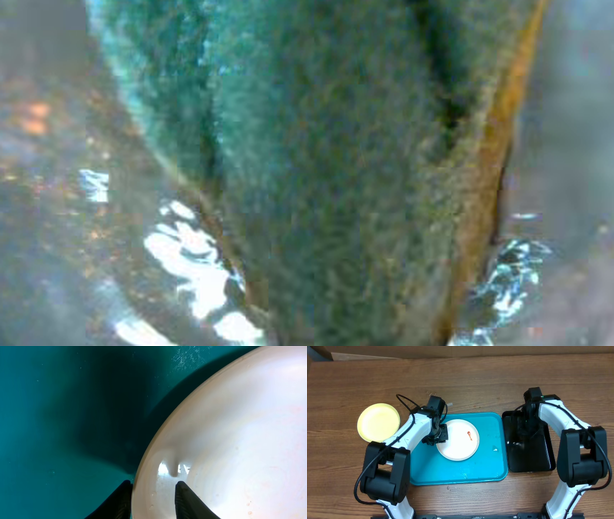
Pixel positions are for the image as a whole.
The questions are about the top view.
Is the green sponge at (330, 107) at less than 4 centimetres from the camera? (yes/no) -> no
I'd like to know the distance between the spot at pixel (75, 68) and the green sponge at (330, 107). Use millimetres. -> ~40 millimetres
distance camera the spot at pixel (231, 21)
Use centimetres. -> ~6.2 centimetres
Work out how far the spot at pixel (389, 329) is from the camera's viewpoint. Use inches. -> ~2.8 inches
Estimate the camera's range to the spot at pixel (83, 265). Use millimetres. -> ~96 millimetres
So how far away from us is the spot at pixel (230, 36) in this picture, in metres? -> ~0.063 metres
